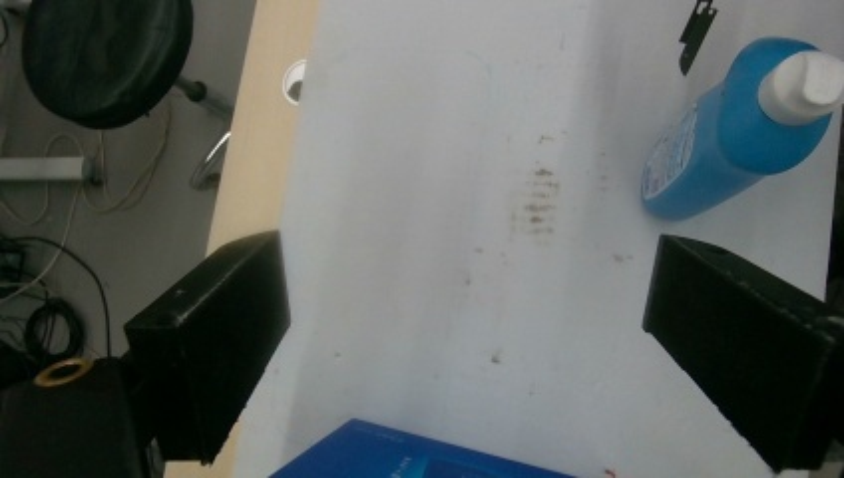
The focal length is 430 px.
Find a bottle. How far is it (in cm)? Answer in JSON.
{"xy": [751, 128], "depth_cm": 22.7}
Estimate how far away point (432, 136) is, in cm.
43.5
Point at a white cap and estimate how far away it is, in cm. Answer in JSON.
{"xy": [801, 88], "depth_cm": 19.8}
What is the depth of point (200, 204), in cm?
122.4
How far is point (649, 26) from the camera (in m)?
0.402
